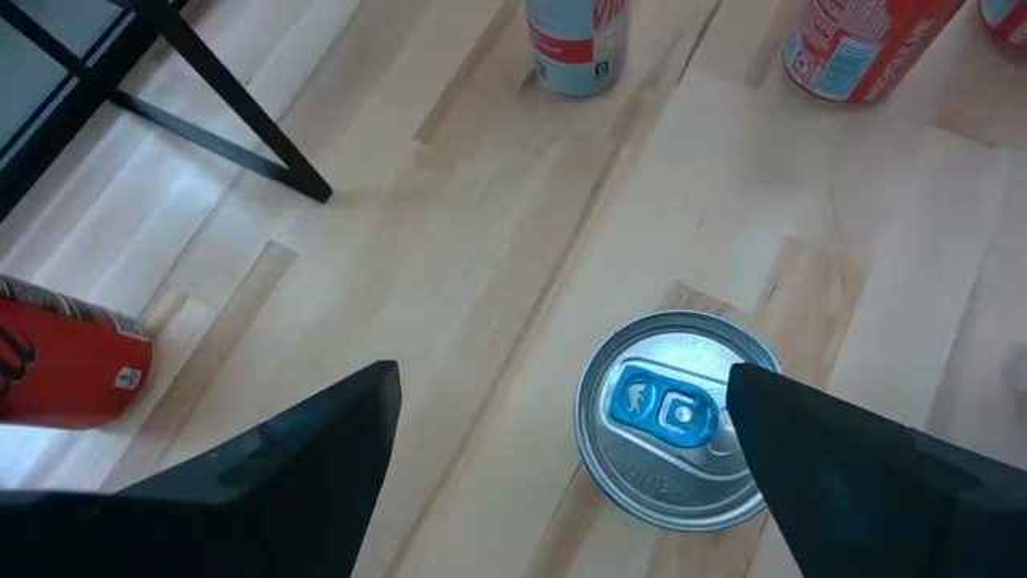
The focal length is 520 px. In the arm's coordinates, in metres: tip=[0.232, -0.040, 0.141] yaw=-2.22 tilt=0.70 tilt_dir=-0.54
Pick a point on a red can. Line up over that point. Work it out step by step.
Red can: at (76, 347)
Going straight down, the gripper lands at: (566, 400)
Offset right in the image ~ -0.236 m
Offset up in the image ~ 0.041 m
Image right, in the arm's axes = (cos(yaw), sin(yaw)) = (cos(-2.22), sin(-2.22)) = (-0.605, -0.797)
Image up, in the arm's axes = (-sin(yaw), cos(yaw)) = (0.797, -0.605)
Move = offset right * image right + offset up * image up = -0.236 * (-0.605, -0.797) + 0.041 * (0.797, -0.605) = (0.175, 0.163) m
New position = tip + move = (0.232, -0.040) + (0.175, 0.163) = (0.407, 0.123) m
Length of the move = sqrt(0.175**2 + 0.163**2) = 0.239 m
Lined up to begin with (within 0.02 m)? 0.239 >= 0.02, so no
